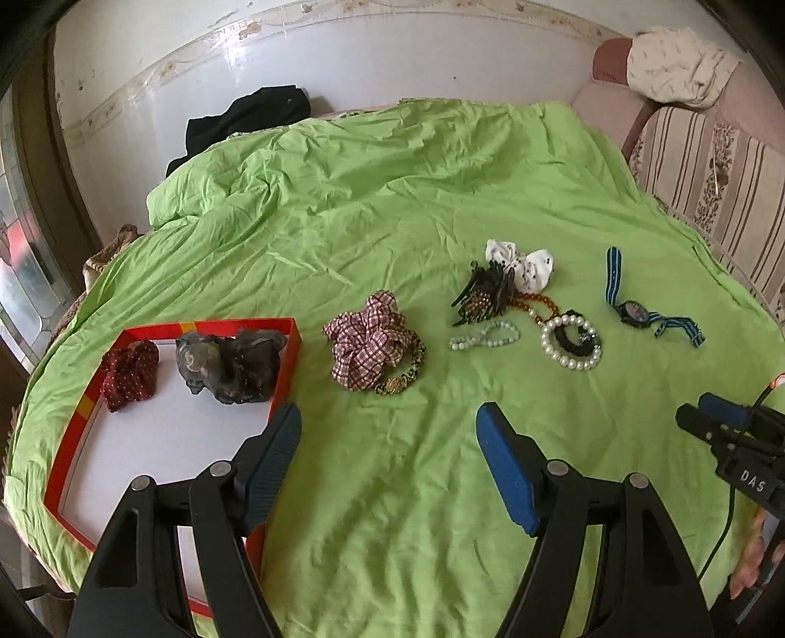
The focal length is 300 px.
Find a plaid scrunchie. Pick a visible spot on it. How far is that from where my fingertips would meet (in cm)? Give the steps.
Where the fingertips would meet: pixel (389, 407), depth ≈ 13.1 cm
Plaid scrunchie: pixel (370, 338), depth ≈ 24.4 cm
Ahead = object depth - fingertip depth = 24.4 - 13.1 = 11.3 cm
Right of the fingertips ≈ -1.5 cm
Down from the fingertips ≈ -2.7 cm
Straight-line distance = √(ahead² + right² + down²) = √(11.3² + (-1.5)² + (-2.7)²) = 11.7 cm
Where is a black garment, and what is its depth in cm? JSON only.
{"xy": [245, 116], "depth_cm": 53.0}
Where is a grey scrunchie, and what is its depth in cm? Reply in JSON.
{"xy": [230, 365], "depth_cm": 20.7}
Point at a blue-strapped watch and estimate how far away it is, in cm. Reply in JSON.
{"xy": [635, 312], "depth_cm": 26.9}
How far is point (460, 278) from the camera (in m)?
0.34
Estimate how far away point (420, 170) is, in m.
0.50
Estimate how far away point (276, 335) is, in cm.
25.3
